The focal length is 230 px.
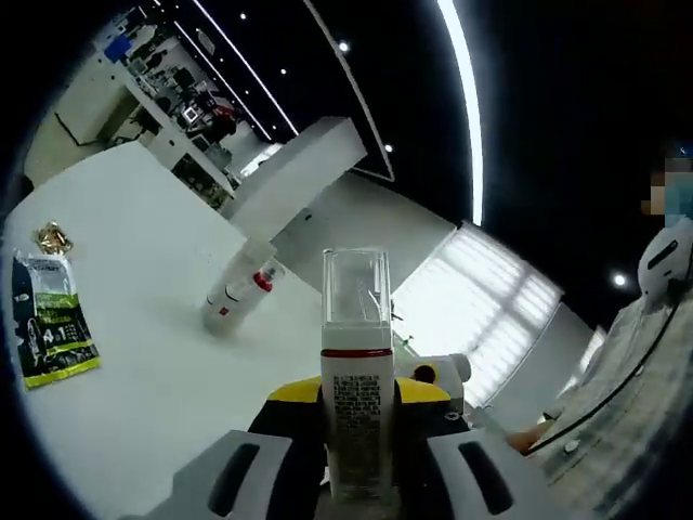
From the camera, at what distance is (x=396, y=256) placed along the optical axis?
2.966 meters

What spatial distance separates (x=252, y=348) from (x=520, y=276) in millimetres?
2900

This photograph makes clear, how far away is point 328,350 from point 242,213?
2.864m

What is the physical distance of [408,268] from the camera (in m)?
2.837

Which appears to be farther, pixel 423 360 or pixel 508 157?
pixel 508 157

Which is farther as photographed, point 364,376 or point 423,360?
point 423,360

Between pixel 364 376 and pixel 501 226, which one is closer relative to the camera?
pixel 364 376

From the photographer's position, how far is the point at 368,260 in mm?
101

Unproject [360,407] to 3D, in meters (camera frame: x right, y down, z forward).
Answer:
(0.001, 0.055, 0.084)

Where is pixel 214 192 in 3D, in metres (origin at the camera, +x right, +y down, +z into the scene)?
(-1.975, -1.146, 2.597)

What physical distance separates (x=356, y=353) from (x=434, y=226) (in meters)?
3.159

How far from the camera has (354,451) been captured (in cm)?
7.8

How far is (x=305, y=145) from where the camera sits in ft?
8.337

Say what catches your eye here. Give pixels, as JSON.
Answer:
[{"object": "white table", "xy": [130, 325]}, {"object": "red band", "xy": [263, 282]}]

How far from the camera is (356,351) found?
0.298 ft

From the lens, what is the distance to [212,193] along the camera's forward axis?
2.583 meters

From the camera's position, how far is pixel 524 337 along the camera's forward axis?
1.989 meters

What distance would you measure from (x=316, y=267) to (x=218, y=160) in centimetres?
226.6
